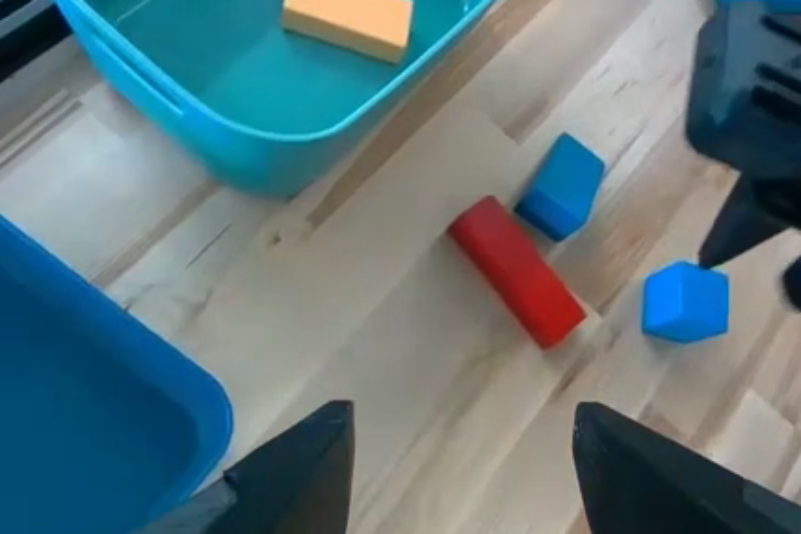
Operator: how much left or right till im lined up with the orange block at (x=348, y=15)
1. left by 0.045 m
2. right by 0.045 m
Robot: 1. left by 0.045 m
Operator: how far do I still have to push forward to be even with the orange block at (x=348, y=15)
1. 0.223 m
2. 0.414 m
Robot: 1. 0.223 m
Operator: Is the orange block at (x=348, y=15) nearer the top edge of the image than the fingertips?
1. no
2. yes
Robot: 2. yes
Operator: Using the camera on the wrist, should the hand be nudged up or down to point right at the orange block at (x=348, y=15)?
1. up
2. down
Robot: 1. up
